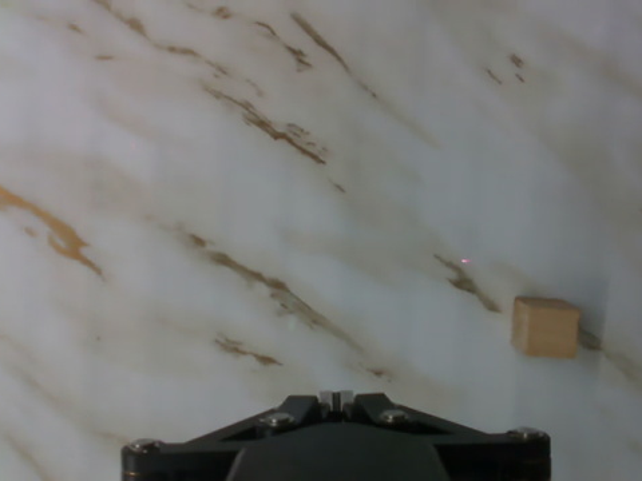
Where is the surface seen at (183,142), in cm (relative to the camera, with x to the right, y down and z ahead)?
(-8.6, -6.2, 38.3)

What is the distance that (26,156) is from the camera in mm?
386

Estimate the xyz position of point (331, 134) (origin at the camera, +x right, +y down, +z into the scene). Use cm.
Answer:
(0.6, -6.7, 38.1)

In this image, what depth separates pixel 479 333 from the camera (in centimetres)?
39.1

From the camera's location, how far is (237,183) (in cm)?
38.5

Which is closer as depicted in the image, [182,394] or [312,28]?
[312,28]

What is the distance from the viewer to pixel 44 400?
40.1cm

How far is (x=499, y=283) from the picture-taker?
388 millimetres

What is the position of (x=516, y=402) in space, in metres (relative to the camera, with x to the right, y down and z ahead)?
(0.129, 0.107, 0.395)

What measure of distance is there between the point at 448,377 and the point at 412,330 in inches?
1.55

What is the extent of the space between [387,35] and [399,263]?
144 millimetres

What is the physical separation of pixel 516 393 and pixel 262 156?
0.743ft

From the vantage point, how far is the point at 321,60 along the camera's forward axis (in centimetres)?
37.7

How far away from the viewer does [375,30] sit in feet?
1.23

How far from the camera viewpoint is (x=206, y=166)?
38.5 centimetres

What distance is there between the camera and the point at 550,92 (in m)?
0.38

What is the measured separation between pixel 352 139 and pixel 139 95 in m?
0.14

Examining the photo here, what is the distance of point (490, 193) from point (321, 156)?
110mm

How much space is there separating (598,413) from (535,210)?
142 mm
